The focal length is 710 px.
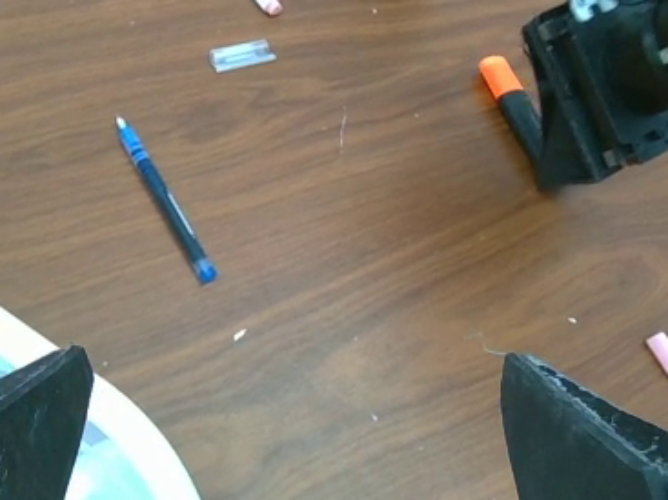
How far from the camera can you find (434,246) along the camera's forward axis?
1.490ft

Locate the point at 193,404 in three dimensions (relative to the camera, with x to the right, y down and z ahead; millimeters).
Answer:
(-74, 82, 373)

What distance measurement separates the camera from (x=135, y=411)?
0.682 feet

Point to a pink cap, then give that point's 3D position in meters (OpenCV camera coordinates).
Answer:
(667, 353), at (0.213, 0.066, 0.451)

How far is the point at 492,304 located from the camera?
445mm

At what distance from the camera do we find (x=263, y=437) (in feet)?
1.228

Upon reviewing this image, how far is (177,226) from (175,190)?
0.030 m

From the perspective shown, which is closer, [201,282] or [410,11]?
[201,282]

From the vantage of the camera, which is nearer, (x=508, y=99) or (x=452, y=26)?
(x=508, y=99)

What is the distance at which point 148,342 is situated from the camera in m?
0.382

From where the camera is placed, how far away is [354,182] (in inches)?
18.16

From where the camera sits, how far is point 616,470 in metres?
0.092

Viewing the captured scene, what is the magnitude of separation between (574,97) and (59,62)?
1.038ft

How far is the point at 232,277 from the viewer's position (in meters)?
0.411

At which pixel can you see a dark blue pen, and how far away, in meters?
(161, 197), 0.415 meters

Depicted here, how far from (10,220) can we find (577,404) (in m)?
0.358

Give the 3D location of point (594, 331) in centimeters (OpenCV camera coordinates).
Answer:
(16.7, 5.3, 45.4)

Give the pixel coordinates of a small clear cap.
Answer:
(242, 53)

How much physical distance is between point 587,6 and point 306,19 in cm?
20.9

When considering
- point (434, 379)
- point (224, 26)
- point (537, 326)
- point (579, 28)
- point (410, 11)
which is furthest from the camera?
point (410, 11)
